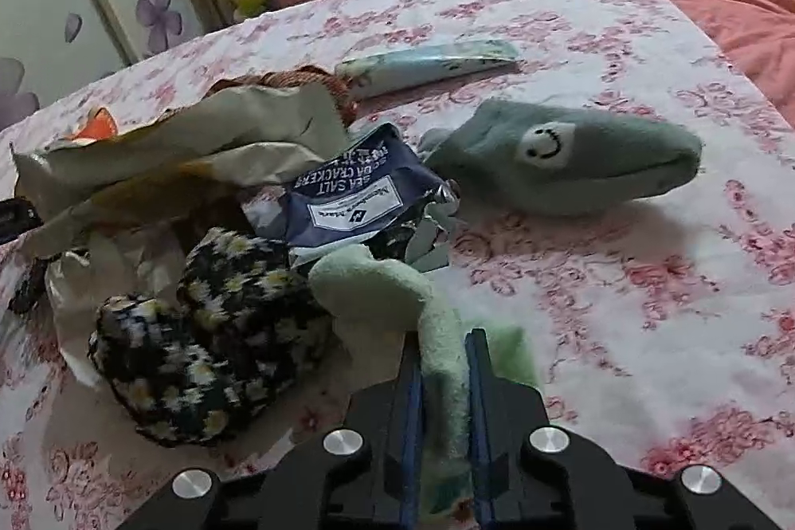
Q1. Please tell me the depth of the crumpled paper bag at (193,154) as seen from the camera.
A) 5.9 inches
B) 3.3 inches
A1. A) 5.9 inches

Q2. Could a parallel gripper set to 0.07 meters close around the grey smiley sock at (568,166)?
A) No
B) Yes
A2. B) Yes

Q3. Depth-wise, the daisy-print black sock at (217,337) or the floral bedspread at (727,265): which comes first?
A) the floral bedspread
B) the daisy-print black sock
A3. B) the daisy-print black sock

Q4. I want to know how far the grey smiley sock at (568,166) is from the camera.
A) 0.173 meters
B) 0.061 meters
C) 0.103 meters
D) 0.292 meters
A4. A) 0.173 meters

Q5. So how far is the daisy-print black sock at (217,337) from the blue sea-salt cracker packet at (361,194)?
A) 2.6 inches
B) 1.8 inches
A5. A) 2.6 inches

